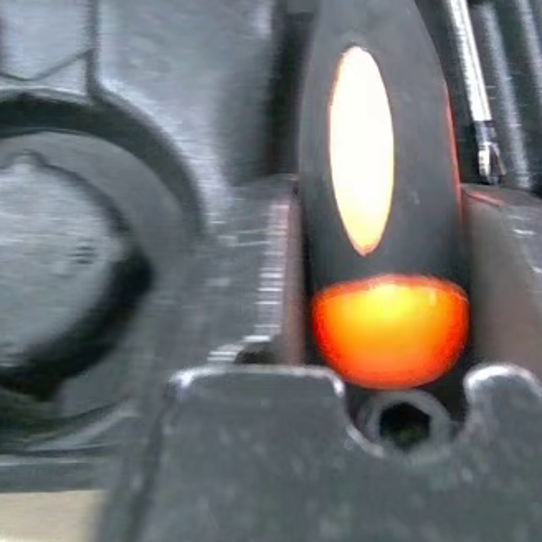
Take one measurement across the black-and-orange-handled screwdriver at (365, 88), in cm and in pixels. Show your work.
Actual size ≈ 2.0 cm
Opposite edges: (303, 95), (445, 81)
Apparent size = √((445 − 303)² + (95 − 81)²) = 143 px
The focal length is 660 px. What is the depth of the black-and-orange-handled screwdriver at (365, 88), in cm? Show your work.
Distance from the camera = focal length × actual size ÷ apparent size = 660 × 2.0 ÷ 143 = 9.2 cm
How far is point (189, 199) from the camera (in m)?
0.109
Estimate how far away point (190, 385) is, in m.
0.052
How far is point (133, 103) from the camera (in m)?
0.110
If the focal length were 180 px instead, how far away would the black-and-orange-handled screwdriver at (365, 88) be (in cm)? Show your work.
Distance from the camera = focal length × actual size ÷ apparent size = 180 × 2.0 ÷ 143 = 2.5 cm
